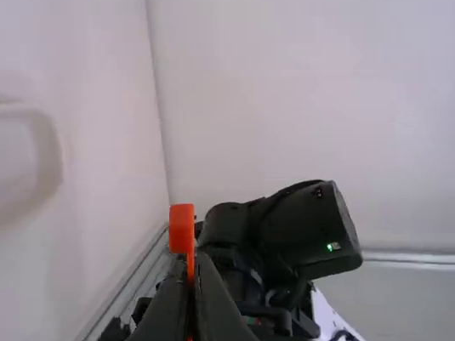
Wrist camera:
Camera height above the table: 35.8 cm
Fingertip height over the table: 33.1 cm
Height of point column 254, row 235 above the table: 33.2 cm
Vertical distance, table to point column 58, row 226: 0.0 cm
